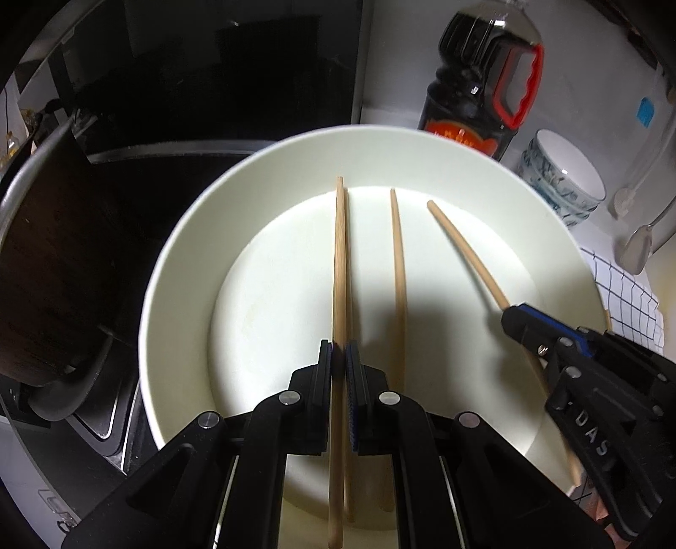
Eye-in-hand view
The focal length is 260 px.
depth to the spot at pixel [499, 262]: 19.0 cm
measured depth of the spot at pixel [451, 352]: 15.5 cm
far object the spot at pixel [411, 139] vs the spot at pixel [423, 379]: the spot at pixel [411, 139]
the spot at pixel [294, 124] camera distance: 24.4 cm
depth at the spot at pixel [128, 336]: 12.9 cm
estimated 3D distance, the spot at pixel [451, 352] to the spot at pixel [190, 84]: 37.2 cm
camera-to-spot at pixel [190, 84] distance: 19.8 cm
